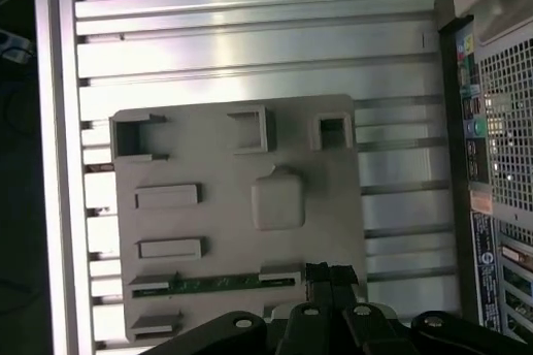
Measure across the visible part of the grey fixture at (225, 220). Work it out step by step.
Actual span: about 21.8 cm
Endpoints: (118, 228), (362, 211)
Apparent span = sqrt((362 - 118)^2 + (228 - 211)^2) = 245 px
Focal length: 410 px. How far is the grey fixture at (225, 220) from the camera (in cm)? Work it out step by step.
Depth = focal length * actual span / apparent span = 410 * 21.8 / 245 = 36.5 cm
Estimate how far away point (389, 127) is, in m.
0.377
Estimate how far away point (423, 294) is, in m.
0.372
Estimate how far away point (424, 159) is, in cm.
37.7
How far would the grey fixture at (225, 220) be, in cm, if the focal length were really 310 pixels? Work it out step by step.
Depth = focal length * actual span / apparent span = 310 * 21.8 / 245 = 27.6 cm
